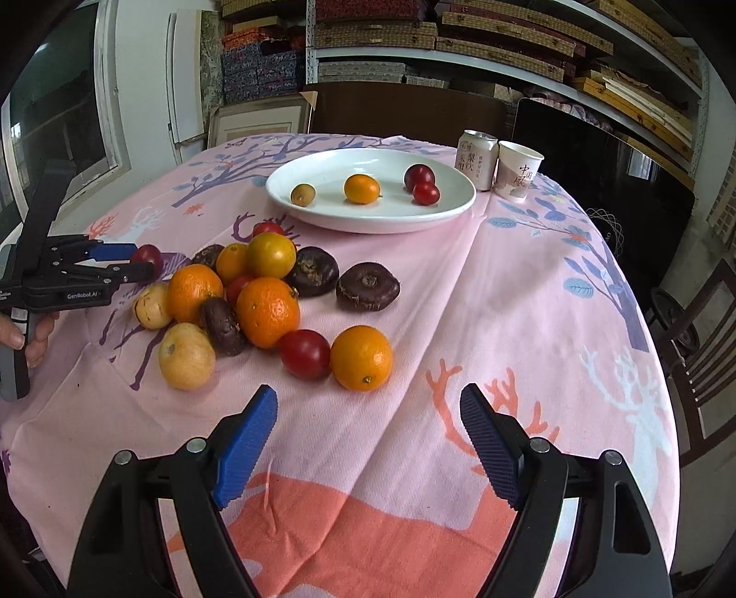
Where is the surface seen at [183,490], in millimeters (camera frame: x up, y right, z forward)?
(-45, -47, 49)

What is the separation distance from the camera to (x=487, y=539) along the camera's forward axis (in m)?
0.10

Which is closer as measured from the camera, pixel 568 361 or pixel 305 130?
pixel 568 361

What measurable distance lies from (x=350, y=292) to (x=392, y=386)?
0.07 metres

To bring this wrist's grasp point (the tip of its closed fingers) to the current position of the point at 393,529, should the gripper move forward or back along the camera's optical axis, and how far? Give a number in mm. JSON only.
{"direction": "back", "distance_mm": 20}

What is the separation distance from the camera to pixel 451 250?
26.9 centimetres

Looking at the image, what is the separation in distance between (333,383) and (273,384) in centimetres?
3.8

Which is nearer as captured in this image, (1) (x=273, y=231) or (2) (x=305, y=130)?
(1) (x=273, y=231)

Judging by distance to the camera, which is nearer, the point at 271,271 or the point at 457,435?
the point at 457,435

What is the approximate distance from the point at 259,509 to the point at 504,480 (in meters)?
0.12

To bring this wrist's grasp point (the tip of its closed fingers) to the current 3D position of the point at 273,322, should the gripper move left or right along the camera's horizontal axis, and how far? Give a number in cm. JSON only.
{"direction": "left", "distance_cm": 5.8}

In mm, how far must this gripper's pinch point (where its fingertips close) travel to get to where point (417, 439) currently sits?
44

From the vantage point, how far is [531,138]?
0.79 metres

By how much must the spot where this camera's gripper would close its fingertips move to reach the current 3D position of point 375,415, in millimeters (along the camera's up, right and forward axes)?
(-21, 2, 24)

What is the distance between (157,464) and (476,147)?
0.46 meters

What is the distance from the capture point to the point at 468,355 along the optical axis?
181 millimetres

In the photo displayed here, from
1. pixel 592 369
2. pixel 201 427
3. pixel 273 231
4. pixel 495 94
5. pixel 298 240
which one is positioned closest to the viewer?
pixel 201 427

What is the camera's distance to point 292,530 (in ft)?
0.35

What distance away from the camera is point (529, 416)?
0.15 meters

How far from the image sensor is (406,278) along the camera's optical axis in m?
0.24

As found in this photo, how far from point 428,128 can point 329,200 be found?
3.136ft

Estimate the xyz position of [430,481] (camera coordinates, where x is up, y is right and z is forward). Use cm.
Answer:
(-8.8, 3.2, 12.8)

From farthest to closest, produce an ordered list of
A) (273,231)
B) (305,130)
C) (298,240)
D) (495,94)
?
(305,130) → (495,94) → (298,240) → (273,231)

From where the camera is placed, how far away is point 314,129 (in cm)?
109.8

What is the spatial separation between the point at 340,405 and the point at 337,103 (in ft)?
4.29

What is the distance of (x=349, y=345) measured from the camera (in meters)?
0.15

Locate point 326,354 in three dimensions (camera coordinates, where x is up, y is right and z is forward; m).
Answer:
(-0.024, -0.025, 0.162)
